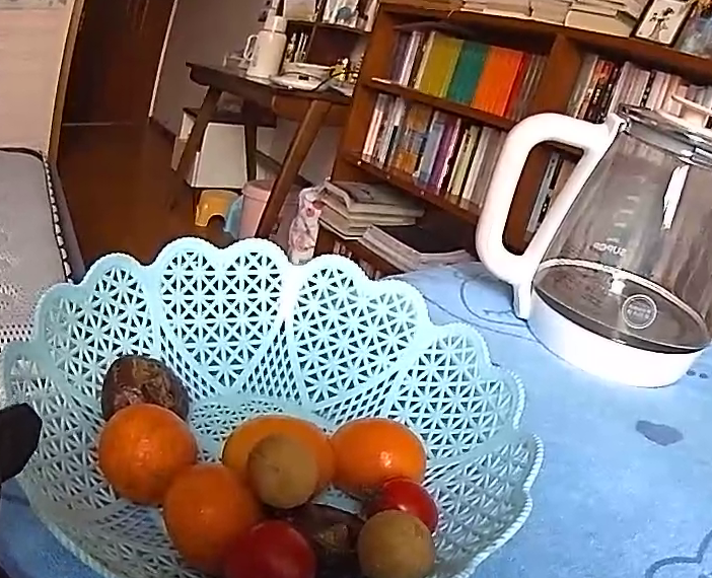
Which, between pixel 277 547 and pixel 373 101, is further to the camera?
pixel 373 101

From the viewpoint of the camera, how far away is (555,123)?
0.413 m

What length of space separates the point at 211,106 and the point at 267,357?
9.537 ft

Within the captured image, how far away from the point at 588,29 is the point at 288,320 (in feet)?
3.996

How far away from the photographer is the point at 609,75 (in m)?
1.292

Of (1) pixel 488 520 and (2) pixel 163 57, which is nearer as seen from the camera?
(1) pixel 488 520

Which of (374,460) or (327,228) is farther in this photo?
(327,228)

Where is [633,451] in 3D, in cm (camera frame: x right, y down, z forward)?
(15.6, 9.1, 32.0)

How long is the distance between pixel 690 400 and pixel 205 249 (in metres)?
0.339

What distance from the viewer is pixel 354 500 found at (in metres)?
0.242

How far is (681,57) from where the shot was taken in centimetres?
107.2

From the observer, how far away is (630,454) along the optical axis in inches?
12.48

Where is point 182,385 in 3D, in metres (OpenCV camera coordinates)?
(-0.079, 0.040, 0.270)

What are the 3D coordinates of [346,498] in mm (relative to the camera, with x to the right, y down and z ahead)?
(-6, 83, 244)

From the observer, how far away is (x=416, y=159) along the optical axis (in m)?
1.875

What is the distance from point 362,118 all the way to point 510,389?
189.2 cm

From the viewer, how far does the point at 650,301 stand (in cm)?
38.3

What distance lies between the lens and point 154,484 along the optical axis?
0.212 metres

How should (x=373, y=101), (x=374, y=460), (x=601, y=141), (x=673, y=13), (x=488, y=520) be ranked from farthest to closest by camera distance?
(x=373, y=101) → (x=673, y=13) → (x=601, y=141) → (x=374, y=460) → (x=488, y=520)

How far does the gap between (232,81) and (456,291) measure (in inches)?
84.45

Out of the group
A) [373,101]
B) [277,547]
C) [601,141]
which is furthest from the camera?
[373,101]

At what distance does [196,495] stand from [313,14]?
2.663m

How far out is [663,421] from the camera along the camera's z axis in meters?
0.359
